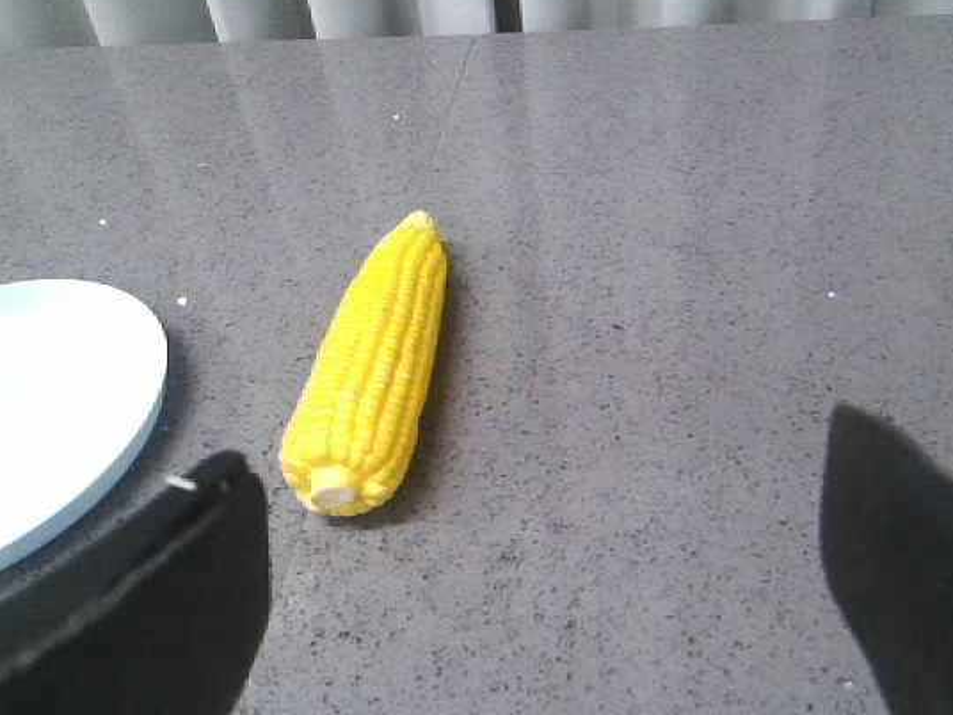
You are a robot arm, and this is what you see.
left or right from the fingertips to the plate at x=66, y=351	Left.
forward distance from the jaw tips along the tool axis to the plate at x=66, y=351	29.4 cm.
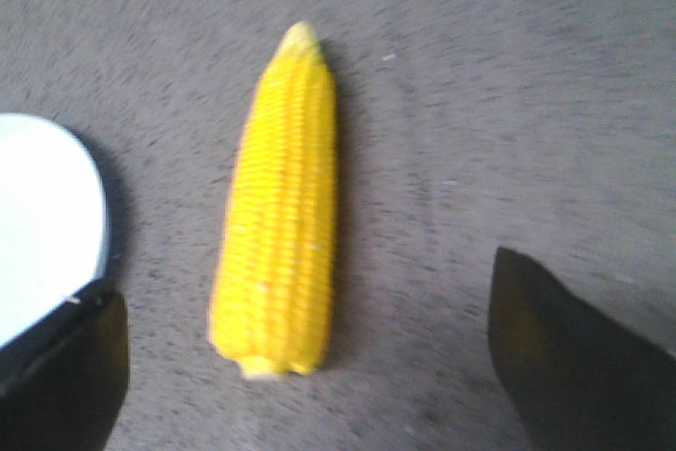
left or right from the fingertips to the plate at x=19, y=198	Left.
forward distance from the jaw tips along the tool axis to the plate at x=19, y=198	21.4 cm.
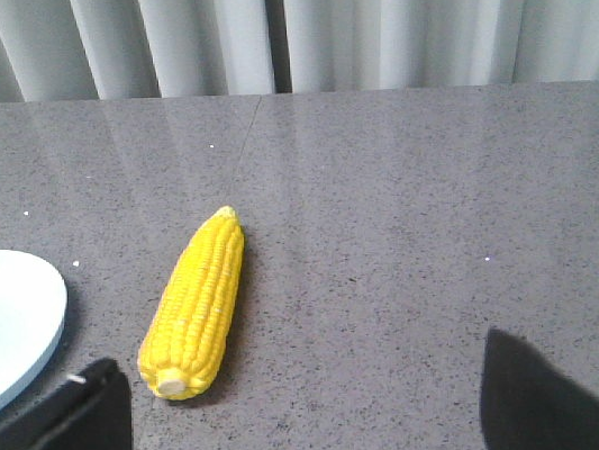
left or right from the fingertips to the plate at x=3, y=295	Left.
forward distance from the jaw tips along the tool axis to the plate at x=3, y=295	29.3 cm.
